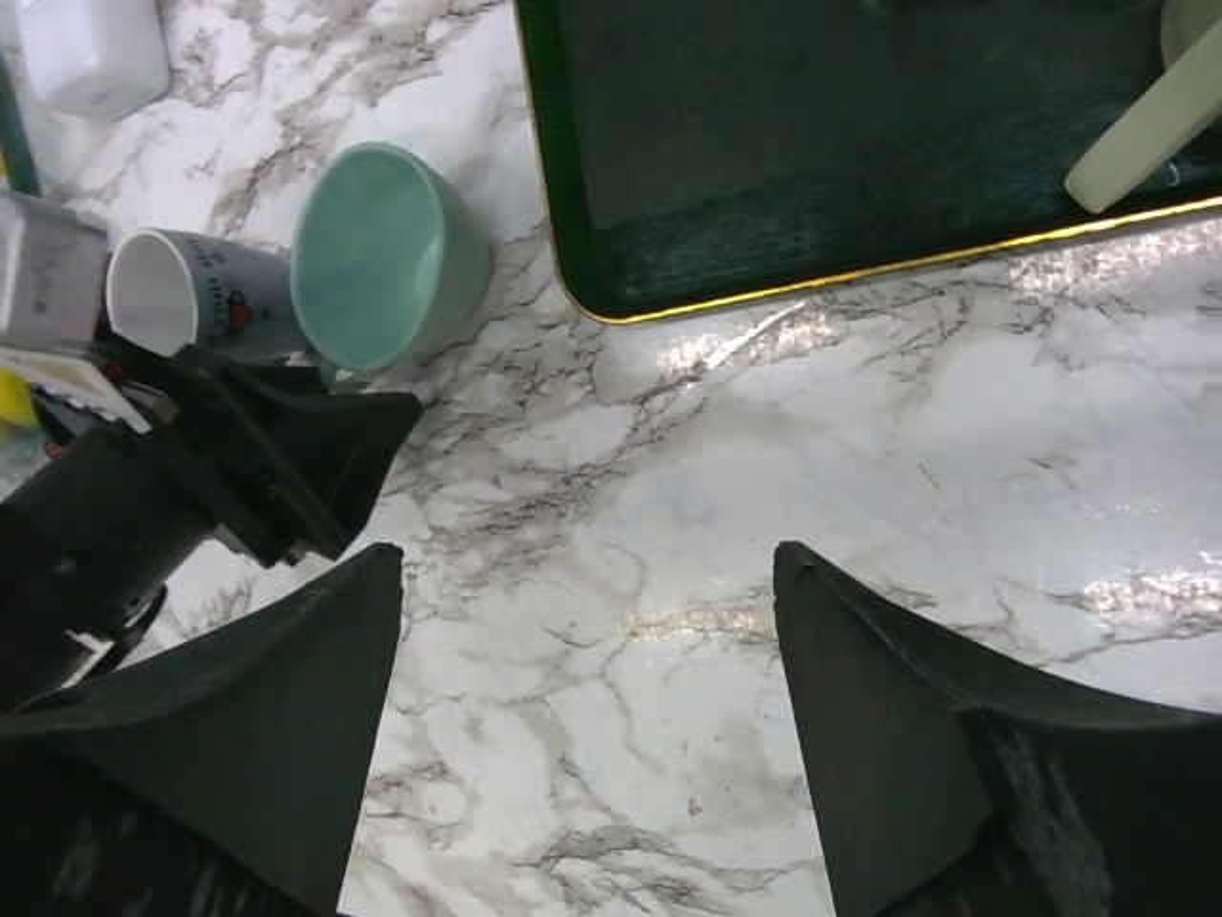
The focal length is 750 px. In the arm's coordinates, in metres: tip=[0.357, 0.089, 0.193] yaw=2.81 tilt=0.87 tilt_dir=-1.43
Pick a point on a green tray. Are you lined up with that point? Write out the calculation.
Green tray: at (802, 134)
Going straight down, the gripper lands at: (811, 463)
Offset right in the image ≈ -0.003 m
Offset up in the image ≈ 0.126 m
Image right, in the arm's axes = (cos(yaw), sin(yaw)) = (cos(2.81), sin(2.81)) = (-0.946, 0.326)
Image up, in the arm's axes = (-sin(yaw), cos(yaw)) = (-0.326, -0.946)
Move = offset right × image right + offset up × image up = -0.003 × (-0.946, 0.326) + 0.126 × (-0.326, -0.946) = (-0.038, -0.120) m
Target = tip + move = (0.357, 0.089) + (-0.038, -0.120) = (0.319, -0.031) m
Distance to move = √((-0.038)² + (-0.120)²) = 0.126 m
Lined up (within 0.02 m)? 0.126 ≥ 0.02, so no
